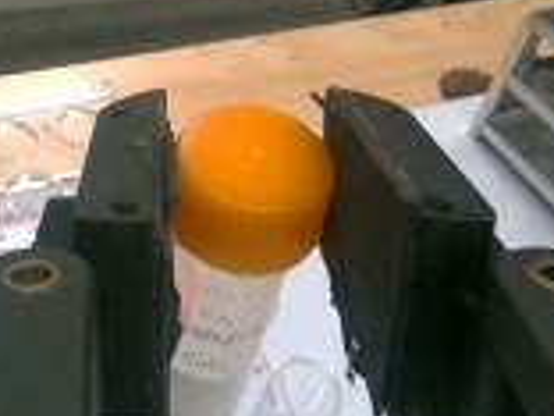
- Determine whether pixel (371, 147) is positioned at a distance of less than 0.06 m from the camera.
- No.
- please estimate depth for the tube located at (207, 382)
Round it. Answer in a sentence.
- The depth is 0.12 m.
- Is distance camera to pixel (530, 261) smaller than 0.05 m?
- No.
- Which is further into the scene, pixel (19, 176) or pixel (516, 51)? Tell me briefly.
- Looks like pixel (516, 51).
